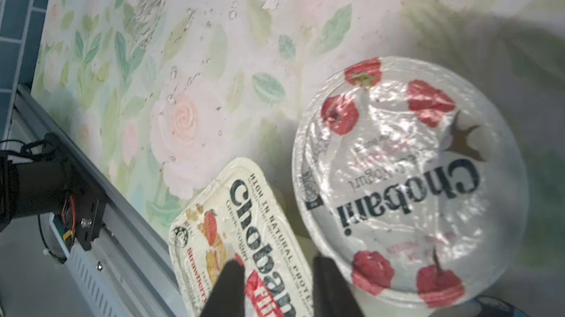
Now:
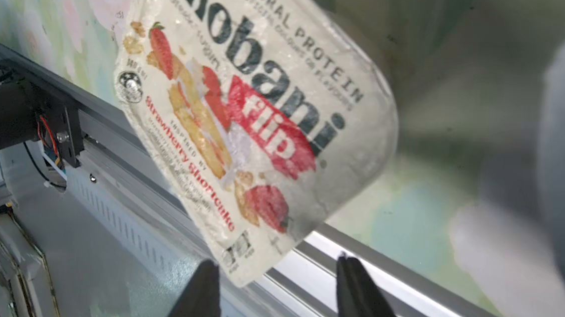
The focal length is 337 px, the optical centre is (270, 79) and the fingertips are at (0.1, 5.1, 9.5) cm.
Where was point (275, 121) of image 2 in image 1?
[271, 305]
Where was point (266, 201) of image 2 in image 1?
out of view
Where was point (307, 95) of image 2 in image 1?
[292, 300]
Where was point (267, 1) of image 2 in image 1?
[282, 243]
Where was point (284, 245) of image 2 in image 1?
out of view
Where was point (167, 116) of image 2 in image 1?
[201, 268]
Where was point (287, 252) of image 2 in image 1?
out of view
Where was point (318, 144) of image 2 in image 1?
out of view
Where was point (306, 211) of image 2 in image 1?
out of view
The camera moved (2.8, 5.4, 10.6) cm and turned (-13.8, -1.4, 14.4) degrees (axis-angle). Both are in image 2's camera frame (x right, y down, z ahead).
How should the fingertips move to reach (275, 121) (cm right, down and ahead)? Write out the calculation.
In image 1: (271, 305)
Lens distortion: small, but non-square pixels can throw off triangulation
Estimated depth ≈ 10.1 cm
Right of the camera = (x − centre x) × depth ÷ focal length = (275 − 270) × 10.1 ÷ 337 = 0.1 cm
Down from the camera = (y − centre y) × depth ÷ focal length = (121 − 79) × 10.1 ÷ 337 = 1.3 cm
From the fingertips = (right, down, depth) − fingertips = (0.1, 1.3, 10.1) − (0.1, 5.1, 9.5) = (0.0, -3.8, 0.6) cm
Is that point where the fingertips would close? no
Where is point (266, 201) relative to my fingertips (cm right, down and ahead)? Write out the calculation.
In image 1: out of view, so can't triangulate
Estimated depth ≈ 11.0 cm
Right of the camera ≈ -0.1 cm
Down from the camera ≈ 3.7 cm
From the fingertips = (right, down, depth) − fingertips = (-0.1, 3.7, 11.0) − (0.1, 5.1, 9.5) = (-0.2, -1.4, 1.5) cm
Is that point where the fingertips would close? no
